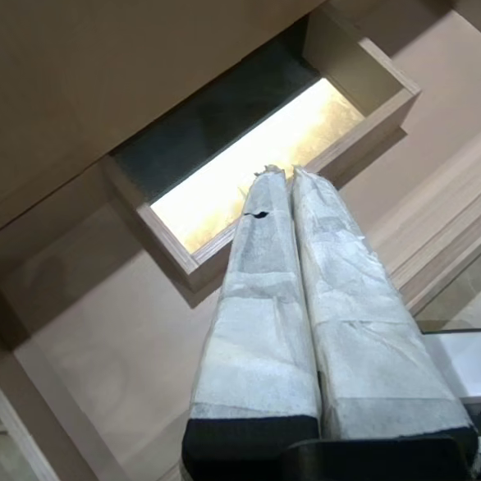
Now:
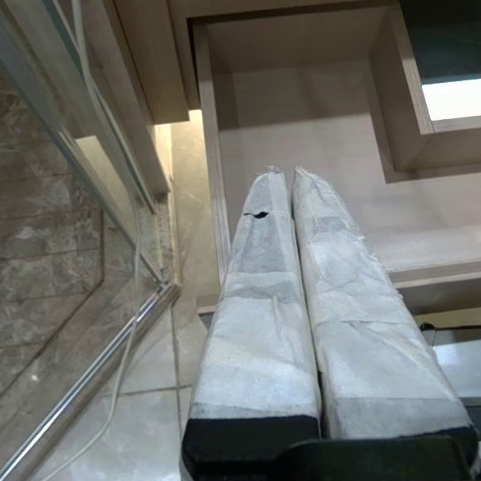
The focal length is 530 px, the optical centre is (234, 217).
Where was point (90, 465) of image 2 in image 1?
out of view
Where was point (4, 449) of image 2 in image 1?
out of view
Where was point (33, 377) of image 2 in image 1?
out of view
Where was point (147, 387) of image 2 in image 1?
out of view
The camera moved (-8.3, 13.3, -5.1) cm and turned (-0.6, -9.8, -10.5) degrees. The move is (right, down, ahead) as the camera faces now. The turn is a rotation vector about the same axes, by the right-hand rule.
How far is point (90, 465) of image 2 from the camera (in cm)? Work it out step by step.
Same point in image 1: out of view, so can't triangulate
Estimated depth ≈ 86.9 cm
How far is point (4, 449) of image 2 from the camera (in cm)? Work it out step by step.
Same point in image 1: out of view, so can't triangulate
Estimated depth ≈ 84.4 cm
